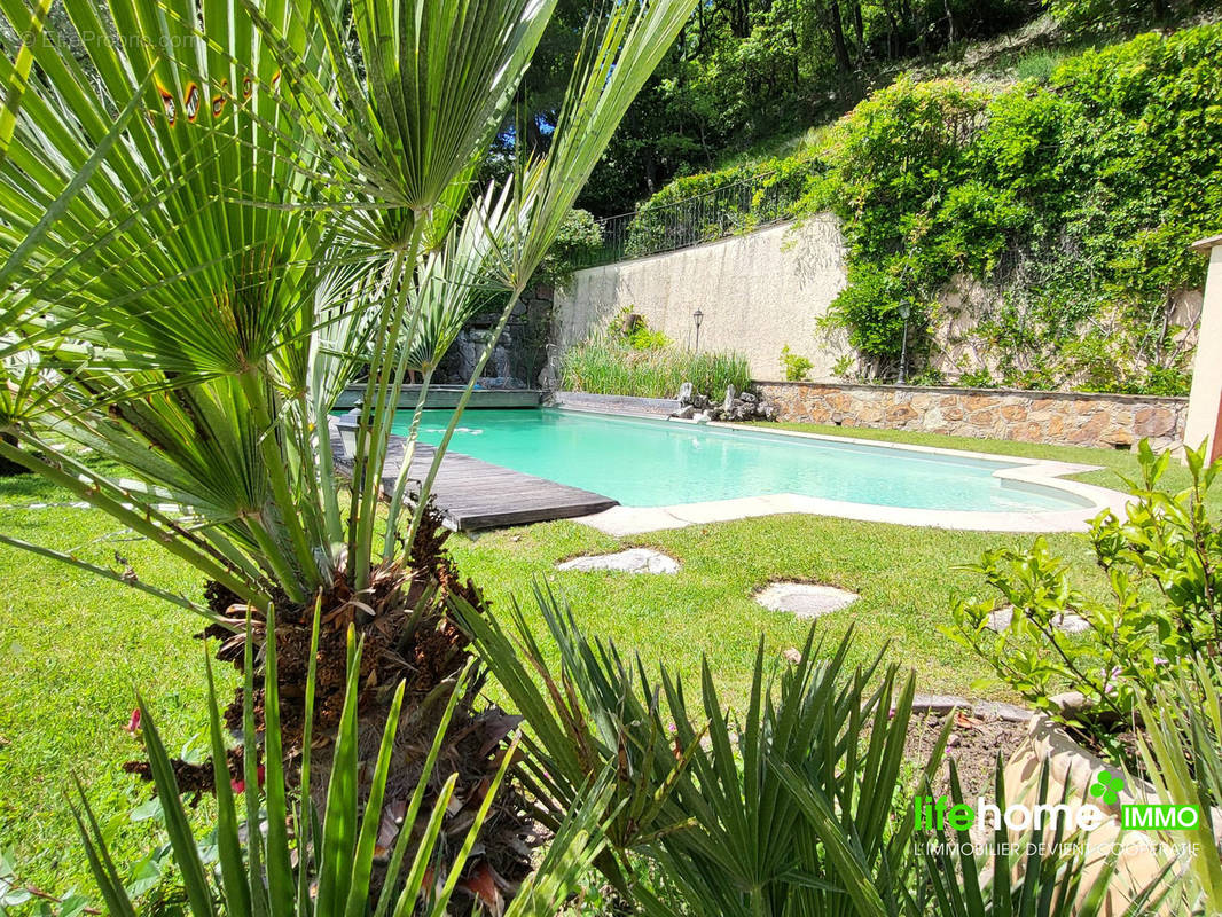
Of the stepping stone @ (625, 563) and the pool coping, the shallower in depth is the stepping stone.
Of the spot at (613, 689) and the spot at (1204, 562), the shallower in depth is the spot at (613, 689).
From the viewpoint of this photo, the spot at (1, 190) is 1.56 metres away.
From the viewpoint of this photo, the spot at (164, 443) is 1.75 metres away.
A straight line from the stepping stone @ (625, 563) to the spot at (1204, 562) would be 2.49 metres long.
